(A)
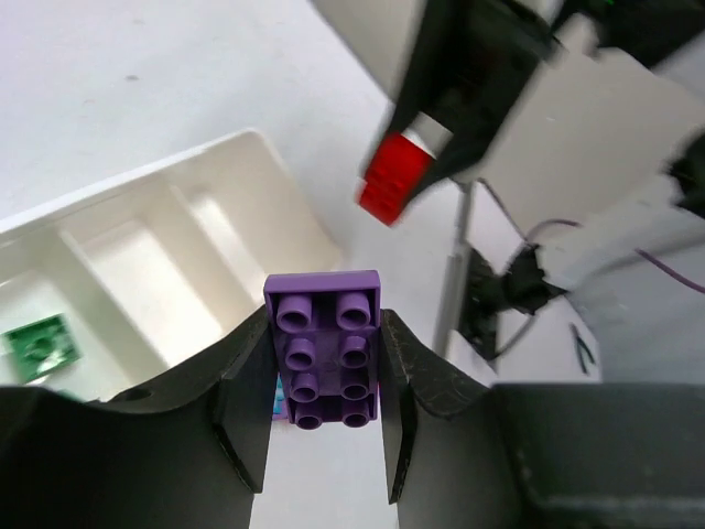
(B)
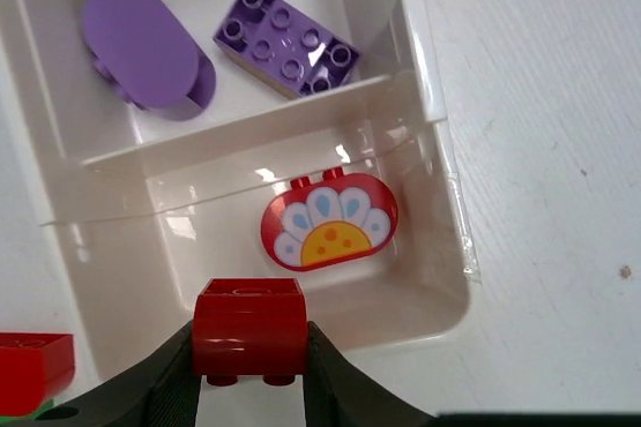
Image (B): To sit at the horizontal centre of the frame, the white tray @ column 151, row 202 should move right.
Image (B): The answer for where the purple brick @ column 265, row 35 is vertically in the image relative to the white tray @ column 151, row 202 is up.
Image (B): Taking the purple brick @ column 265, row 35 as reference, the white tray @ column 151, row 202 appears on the left side in the photo.
